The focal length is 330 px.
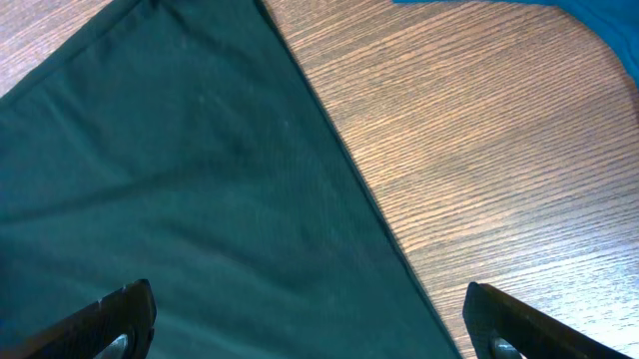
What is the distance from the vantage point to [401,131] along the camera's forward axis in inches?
8.44

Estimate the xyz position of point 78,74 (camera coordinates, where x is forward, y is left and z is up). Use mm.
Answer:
(262, 195, 85)

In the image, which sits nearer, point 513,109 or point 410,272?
point 513,109

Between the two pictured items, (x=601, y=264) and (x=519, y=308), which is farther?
(x=601, y=264)

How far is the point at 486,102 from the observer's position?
202mm

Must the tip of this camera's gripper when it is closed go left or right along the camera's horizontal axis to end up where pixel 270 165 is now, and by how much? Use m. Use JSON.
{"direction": "left", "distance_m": 0.033}

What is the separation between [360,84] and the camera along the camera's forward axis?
217 millimetres

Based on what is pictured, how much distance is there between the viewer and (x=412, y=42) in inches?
8.18

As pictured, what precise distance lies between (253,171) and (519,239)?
0.185m

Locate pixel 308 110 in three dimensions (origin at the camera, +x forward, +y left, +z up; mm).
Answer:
(226, 6, 47)

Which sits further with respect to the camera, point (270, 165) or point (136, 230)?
point (136, 230)

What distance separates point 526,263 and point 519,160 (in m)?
0.067

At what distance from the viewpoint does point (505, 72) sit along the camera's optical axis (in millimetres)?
198

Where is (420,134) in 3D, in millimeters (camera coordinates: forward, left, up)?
(212, -68, 29)

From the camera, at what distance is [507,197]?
20.5cm

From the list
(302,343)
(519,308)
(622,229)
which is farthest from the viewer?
(302,343)

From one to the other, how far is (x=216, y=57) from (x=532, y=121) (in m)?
0.217

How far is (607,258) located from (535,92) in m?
0.111

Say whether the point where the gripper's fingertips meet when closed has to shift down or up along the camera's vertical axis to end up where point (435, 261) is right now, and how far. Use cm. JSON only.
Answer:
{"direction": "down", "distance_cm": 2.1}

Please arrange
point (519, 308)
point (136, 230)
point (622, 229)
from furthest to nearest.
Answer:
point (136, 230) → point (622, 229) → point (519, 308)

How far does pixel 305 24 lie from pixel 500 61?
128 millimetres

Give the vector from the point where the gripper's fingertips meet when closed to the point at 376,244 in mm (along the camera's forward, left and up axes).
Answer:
(130, -42, -11)

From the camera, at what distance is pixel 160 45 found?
24.4cm

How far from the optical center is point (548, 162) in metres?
0.198

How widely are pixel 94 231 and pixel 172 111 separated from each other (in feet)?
0.417

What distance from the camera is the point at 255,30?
22.8 centimetres

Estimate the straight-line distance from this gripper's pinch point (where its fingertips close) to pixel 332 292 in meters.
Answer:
0.148
